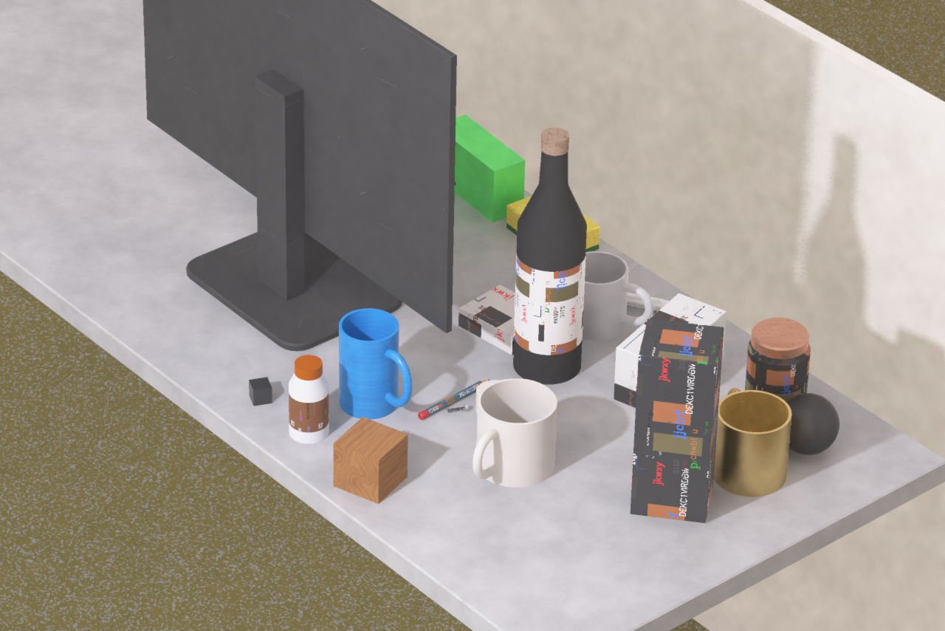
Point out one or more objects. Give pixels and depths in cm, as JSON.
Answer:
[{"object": "ball", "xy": [812, 423], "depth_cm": 408.1}, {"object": "bottle", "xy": [308, 401], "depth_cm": 409.2}]

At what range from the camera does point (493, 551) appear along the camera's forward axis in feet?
13.036

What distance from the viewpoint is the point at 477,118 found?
5.203m

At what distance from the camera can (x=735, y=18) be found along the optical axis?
15.394 feet

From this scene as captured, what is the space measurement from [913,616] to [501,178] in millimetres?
846

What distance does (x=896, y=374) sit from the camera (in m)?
4.696

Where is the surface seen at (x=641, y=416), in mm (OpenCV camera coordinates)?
(175, 105, 3957)

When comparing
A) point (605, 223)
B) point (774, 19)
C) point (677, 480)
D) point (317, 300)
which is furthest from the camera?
point (605, 223)

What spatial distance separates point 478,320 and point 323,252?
9.27 inches

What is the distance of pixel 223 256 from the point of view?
173.49 inches

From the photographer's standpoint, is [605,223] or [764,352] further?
[605,223]

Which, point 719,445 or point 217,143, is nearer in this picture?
point 719,445

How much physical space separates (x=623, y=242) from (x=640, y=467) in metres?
1.080

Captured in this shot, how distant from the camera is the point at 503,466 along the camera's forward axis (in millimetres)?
4053

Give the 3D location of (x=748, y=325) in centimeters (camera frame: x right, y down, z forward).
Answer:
(35.4, 1.3, 489.5)

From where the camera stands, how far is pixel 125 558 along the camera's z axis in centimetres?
531.9

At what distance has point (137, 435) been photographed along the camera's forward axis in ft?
18.235

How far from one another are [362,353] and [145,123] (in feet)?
2.216
